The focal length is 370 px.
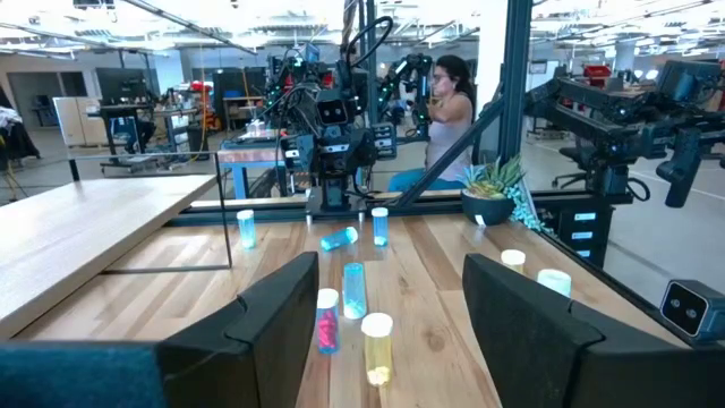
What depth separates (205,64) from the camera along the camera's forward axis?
166.89 inches

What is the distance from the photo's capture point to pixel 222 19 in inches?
160.53

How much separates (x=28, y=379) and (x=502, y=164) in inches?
29.97

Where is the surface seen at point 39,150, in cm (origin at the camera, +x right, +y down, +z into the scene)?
(-374.7, -65.5, 417.5)

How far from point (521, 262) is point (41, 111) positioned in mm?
5484

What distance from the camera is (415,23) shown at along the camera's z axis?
3941mm

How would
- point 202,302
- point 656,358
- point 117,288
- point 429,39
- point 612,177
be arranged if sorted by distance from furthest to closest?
point 429,39
point 612,177
point 117,288
point 202,302
point 656,358

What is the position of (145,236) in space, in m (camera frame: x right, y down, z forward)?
(-0.199, 0.026, 0.330)

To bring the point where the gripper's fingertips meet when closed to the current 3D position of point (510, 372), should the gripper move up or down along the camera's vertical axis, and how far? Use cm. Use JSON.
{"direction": "down", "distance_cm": 1.8}

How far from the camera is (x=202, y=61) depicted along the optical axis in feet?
13.739

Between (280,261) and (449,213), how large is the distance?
1.223 feet

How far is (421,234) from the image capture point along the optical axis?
66.8cm

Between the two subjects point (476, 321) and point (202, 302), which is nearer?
point (476, 321)

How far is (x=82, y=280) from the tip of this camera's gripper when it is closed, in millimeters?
246

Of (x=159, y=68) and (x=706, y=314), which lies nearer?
(x=706, y=314)

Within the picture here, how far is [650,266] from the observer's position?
2228mm

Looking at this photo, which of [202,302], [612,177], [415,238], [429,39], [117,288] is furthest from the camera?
[429,39]

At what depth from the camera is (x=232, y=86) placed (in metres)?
4.274

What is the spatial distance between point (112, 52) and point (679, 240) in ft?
18.536

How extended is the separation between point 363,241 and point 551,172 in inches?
141.88

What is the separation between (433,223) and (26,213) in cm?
59.2

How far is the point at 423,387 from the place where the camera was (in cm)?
32.2

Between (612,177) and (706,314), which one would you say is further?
(612,177)

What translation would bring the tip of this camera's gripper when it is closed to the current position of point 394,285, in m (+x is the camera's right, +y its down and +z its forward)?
(0.030, 0.086, 0.386)

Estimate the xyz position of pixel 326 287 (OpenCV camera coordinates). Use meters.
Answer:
(-0.052, 0.109, 0.499)

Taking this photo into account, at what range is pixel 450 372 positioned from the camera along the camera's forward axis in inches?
13.35

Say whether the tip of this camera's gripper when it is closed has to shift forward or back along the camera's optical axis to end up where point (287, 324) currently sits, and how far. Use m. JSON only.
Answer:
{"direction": "back", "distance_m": 0.037}
